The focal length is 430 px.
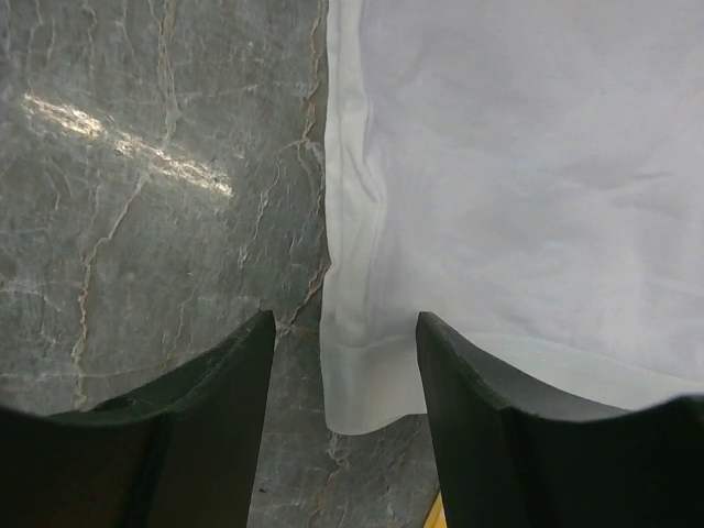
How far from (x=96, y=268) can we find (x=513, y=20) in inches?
6.68

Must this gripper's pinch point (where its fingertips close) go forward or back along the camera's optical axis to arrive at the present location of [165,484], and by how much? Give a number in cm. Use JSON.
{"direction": "back", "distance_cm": 8.5}

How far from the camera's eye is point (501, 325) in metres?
0.168

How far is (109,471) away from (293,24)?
135 mm

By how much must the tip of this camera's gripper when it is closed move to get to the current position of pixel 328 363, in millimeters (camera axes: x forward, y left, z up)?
(18, 6, -17)

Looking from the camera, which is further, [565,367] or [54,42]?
[565,367]

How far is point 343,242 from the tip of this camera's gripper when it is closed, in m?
0.030

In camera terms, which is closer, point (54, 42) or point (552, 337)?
point (54, 42)

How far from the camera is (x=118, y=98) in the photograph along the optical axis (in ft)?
0.458

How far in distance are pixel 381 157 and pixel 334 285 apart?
4.9cm

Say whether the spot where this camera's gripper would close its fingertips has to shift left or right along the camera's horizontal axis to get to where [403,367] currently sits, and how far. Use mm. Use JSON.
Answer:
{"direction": "right", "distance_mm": 22}

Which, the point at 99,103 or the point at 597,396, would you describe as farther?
the point at 597,396

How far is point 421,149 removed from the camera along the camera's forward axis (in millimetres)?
152

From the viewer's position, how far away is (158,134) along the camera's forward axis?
0.144 m

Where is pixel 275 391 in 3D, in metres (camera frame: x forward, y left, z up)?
(0.174, 0.030, -0.051)

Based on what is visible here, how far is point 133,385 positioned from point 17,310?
0.049 metres

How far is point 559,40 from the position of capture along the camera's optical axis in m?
0.147

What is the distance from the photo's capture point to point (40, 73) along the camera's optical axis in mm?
136

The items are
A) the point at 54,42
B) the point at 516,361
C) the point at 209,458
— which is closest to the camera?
the point at 209,458

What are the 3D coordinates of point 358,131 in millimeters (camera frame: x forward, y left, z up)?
(149, -3, 46)

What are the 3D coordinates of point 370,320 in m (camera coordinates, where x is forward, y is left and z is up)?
(0.159, -0.007, -0.021)

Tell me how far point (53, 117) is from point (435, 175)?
0.425 ft

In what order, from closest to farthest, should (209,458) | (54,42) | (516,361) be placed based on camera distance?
1. (209,458)
2. (54,42)
3. (516,361)

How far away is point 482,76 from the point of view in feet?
0.487

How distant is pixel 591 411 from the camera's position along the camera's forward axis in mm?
67

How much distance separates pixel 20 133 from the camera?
14.0 centimetres

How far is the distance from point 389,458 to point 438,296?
7.9 centimetres
